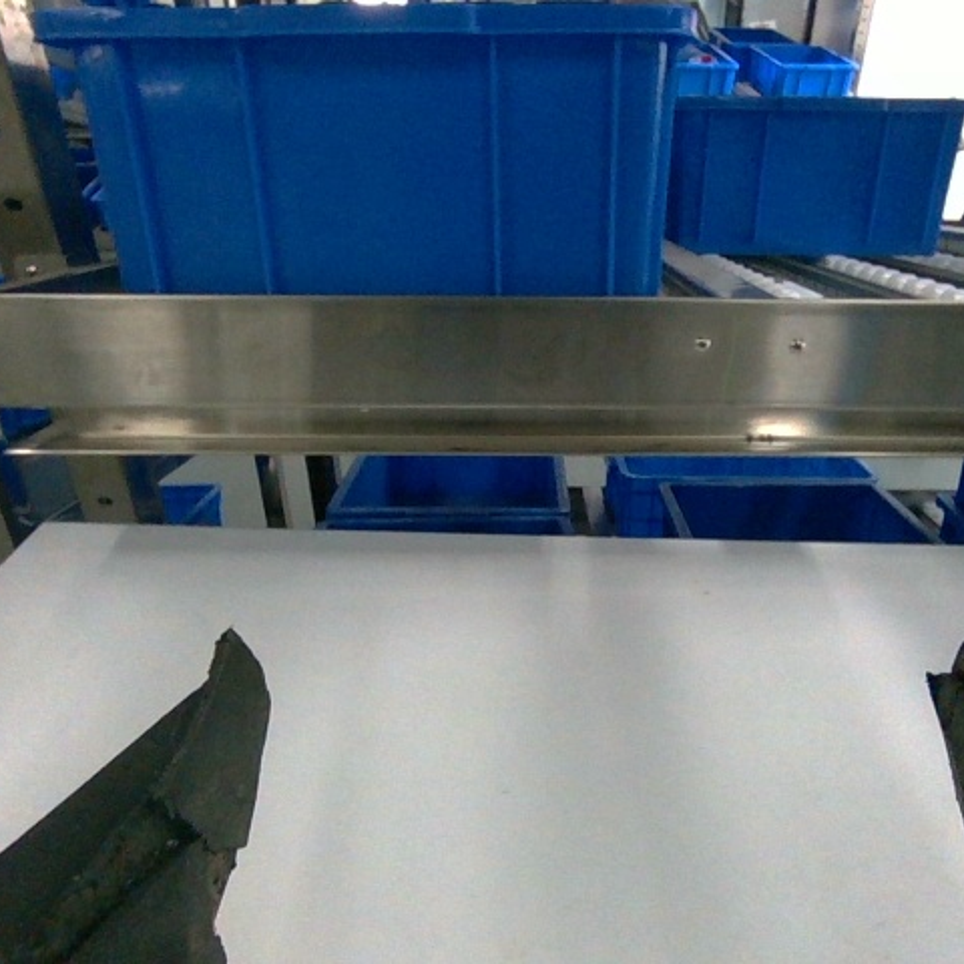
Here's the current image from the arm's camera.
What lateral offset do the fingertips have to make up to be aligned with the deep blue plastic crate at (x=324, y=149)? 0.126 m to the left
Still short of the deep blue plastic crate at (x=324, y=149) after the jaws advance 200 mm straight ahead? yes
